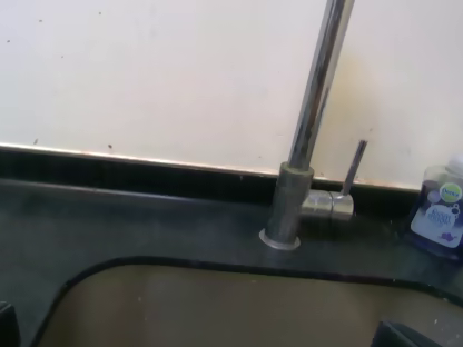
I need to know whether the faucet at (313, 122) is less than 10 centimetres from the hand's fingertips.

no

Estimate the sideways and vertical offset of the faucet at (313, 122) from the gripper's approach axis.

11.8 centimetres to the right and 3.2 centimetres down

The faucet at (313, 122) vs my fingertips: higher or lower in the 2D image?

higher

